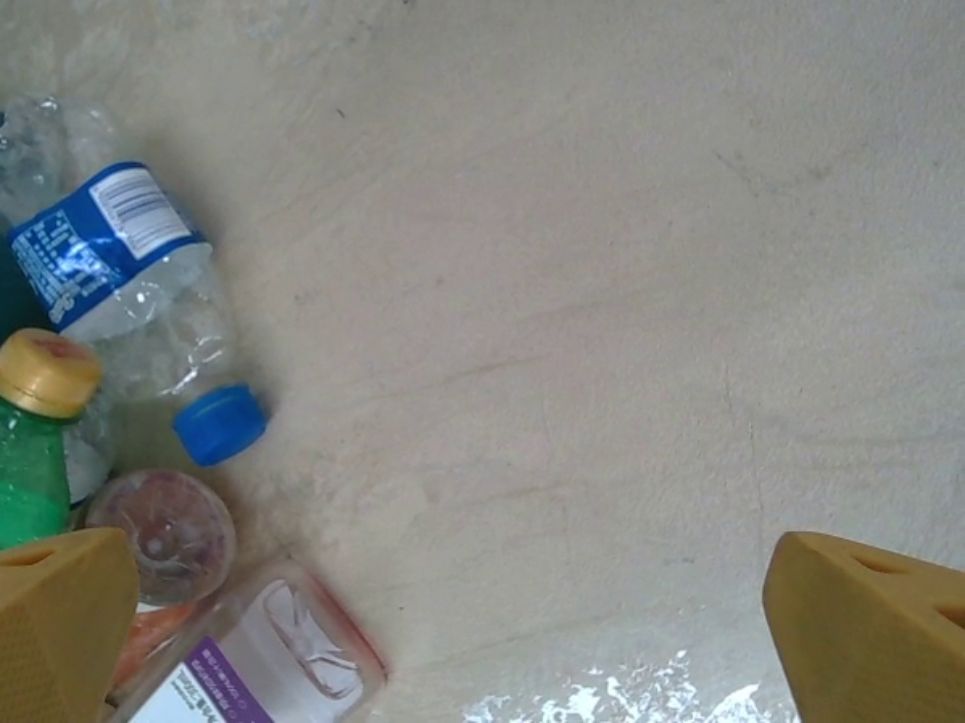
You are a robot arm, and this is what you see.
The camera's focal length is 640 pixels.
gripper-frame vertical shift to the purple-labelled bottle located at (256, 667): 125 millimetres down
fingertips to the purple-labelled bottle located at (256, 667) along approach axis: 70 millimetres
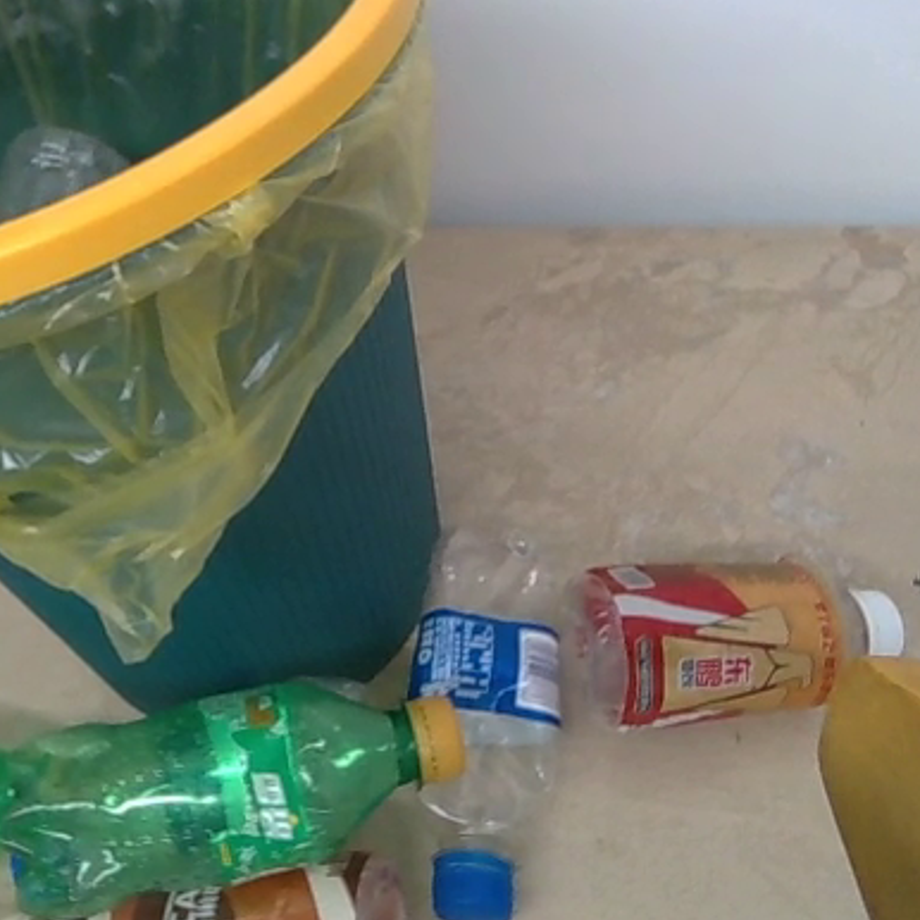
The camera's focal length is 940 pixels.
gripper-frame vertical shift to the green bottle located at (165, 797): 203 millimetres down
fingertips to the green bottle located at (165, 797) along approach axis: 148 millimetres
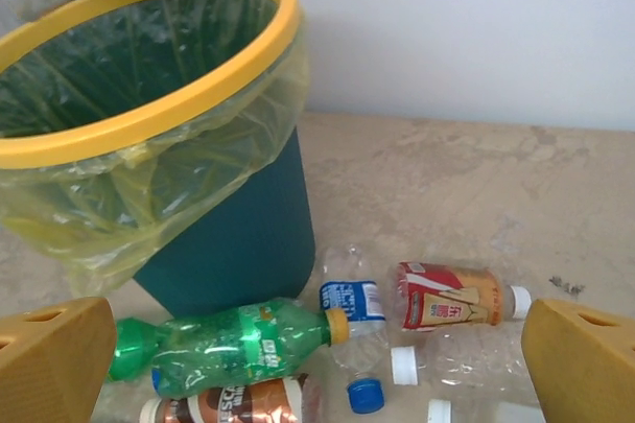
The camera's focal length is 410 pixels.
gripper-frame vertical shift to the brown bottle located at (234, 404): 251 millimetres down
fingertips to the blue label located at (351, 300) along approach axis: 233 millimetres
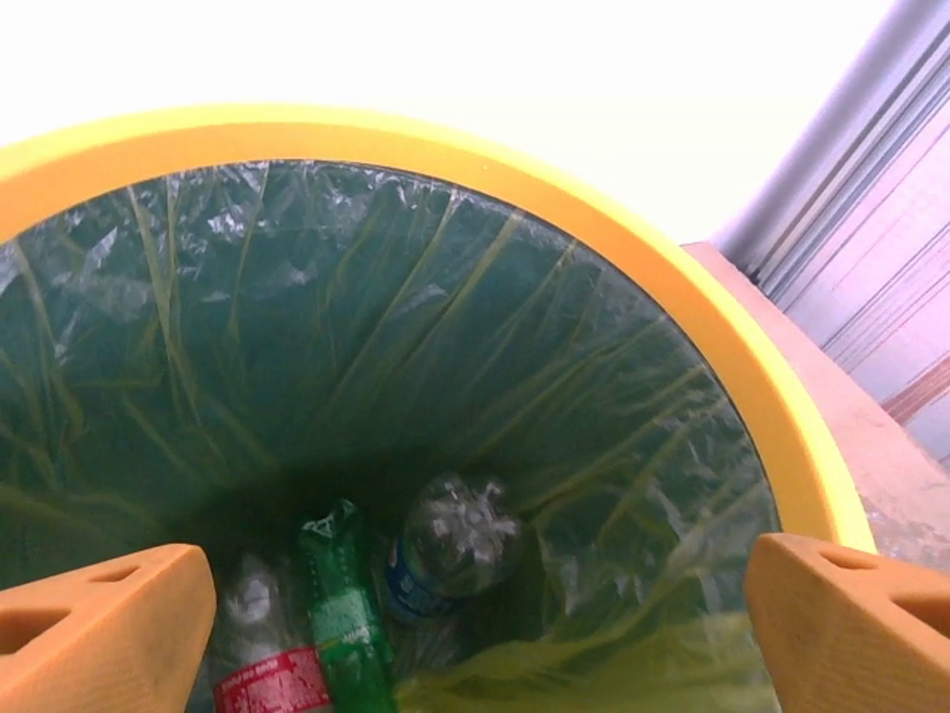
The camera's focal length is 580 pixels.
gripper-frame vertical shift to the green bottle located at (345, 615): 207 millimetres down
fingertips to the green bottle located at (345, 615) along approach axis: 160 millimetres
